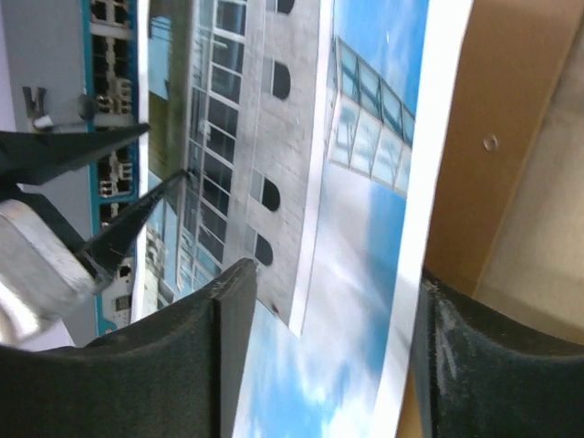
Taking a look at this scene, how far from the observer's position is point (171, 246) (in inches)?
13.06

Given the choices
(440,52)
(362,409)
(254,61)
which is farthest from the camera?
(254,61)

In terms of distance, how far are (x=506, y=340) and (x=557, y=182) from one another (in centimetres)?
7.0

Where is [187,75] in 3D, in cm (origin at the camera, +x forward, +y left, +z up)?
(26.9, 6.8, 9.4)

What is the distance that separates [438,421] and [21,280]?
129 mm

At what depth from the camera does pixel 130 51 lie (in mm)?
327

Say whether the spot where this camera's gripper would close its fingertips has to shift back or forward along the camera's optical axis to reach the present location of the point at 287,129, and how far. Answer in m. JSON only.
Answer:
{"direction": "forward", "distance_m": 0.047}

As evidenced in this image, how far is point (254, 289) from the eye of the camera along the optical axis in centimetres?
14.1

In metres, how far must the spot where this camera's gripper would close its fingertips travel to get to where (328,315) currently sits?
0.052

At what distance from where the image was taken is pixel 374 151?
0.151 metres

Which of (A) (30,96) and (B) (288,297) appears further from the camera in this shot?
(A) (30,96)

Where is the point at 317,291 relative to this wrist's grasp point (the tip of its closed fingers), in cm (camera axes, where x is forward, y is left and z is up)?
(4.7, 0.1, -1.8)

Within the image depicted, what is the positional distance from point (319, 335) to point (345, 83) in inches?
4.76

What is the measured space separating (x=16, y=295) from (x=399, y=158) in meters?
0.132

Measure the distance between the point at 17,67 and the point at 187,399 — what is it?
1.778 ft

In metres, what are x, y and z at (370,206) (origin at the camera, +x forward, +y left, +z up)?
(0.158, -0.032, 0.005)

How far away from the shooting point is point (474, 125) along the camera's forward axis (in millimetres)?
129

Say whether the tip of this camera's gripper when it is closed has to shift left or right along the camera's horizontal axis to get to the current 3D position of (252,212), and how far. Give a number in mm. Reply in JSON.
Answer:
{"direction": "left", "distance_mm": 36}

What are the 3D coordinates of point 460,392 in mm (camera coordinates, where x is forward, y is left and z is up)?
(75, -33, -34)

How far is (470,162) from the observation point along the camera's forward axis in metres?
0.132

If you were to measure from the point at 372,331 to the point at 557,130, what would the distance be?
0.340 feet

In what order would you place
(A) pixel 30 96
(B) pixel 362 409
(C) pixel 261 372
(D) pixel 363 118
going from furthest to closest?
1. (A) pixel 30 96
2. (C) pixel 261 372
3. (B) pixel 362 409
4. (D) pixel 363 118

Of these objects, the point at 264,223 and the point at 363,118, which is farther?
the point at 264,223

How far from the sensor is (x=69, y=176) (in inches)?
14.79

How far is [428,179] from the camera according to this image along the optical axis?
134 mm

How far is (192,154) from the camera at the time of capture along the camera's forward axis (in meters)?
0.282

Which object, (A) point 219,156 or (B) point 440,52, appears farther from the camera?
(A) point 219,156
